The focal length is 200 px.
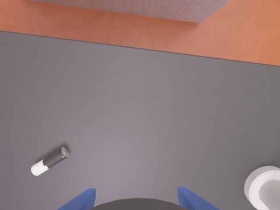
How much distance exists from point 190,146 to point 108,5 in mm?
955

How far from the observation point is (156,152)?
387mm

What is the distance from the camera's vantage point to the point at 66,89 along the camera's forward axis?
365 millimetres

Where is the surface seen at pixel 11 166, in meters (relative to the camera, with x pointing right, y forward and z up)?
(-0.255, 0.392, -0.122)

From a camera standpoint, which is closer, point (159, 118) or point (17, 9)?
point (159, 118)

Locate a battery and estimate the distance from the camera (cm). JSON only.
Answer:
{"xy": [49, 161], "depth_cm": 36.8}

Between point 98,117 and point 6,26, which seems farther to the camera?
point 6,26

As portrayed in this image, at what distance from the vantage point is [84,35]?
119.8 centimetres

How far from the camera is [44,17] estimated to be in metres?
1.180

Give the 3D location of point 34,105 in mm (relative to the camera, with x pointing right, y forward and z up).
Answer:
(-197, 370, 0)

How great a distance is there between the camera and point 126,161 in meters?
0.390

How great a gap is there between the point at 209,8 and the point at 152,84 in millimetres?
754

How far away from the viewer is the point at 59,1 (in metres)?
1.094

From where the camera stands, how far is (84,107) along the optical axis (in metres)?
0.371

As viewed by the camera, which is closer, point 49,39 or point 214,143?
point 49,39

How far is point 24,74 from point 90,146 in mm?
178

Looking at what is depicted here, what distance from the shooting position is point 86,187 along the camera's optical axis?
15.73 inches

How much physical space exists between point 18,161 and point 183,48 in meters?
1.070
